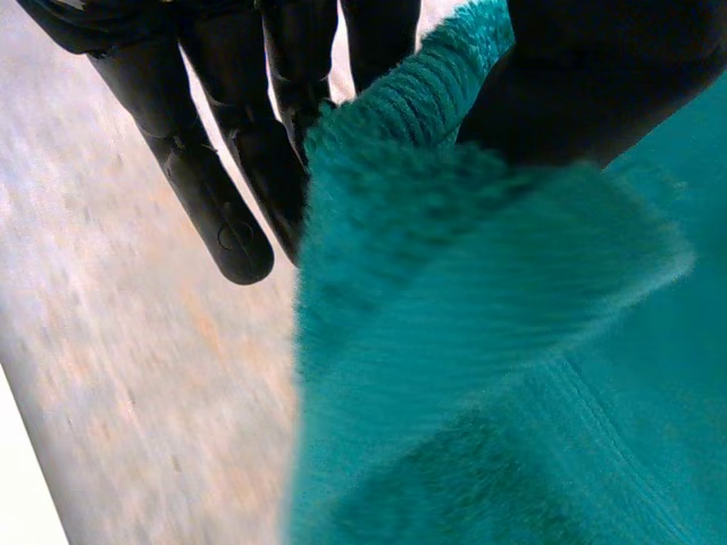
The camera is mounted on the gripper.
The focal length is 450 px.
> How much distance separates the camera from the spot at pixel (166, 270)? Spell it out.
Fifty-six centimetres.
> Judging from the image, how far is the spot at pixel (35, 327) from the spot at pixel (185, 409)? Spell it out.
Twenty-two centimetres.
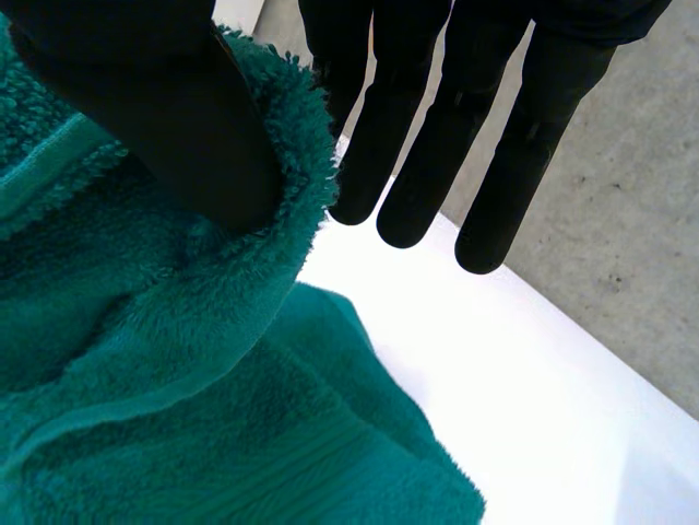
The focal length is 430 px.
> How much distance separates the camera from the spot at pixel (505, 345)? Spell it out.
Forty-three centimetres.
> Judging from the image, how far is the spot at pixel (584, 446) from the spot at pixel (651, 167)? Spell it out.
Thirty-five centimetres.
